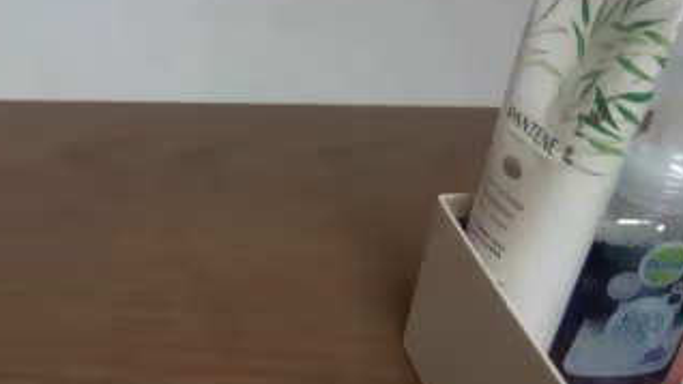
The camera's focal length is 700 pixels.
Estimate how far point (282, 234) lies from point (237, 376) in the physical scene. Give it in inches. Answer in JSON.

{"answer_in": 5.1}

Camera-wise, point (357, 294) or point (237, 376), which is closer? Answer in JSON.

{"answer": "point (237, 376)"}

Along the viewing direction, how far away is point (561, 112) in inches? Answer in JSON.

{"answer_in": 10.3}

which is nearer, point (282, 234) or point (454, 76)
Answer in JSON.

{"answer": "point (282, 234)"}

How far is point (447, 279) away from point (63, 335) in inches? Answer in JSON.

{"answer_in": 7.6}

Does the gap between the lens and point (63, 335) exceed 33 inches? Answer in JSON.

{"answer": false}

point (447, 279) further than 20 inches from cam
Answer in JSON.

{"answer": false}

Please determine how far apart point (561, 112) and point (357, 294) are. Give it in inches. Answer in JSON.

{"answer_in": 7.3}

